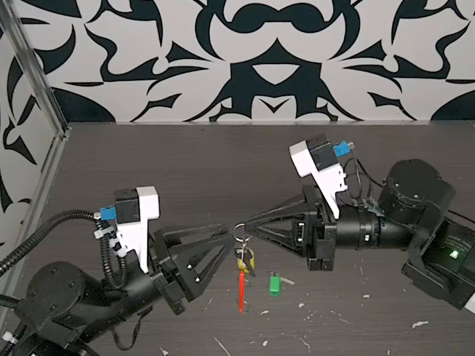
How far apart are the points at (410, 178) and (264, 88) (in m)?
0.752
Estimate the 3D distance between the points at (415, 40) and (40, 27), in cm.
88.2
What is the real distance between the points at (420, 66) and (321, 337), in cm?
71.4
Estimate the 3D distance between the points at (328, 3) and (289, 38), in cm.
12.2
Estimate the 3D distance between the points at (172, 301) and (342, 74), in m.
0.834
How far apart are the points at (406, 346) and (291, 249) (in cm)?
46.4
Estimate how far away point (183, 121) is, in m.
1.272
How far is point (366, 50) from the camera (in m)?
1.105
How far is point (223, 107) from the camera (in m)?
1.235
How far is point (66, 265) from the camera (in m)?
0.455
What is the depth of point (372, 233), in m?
0.519
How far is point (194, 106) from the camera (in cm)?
123.3
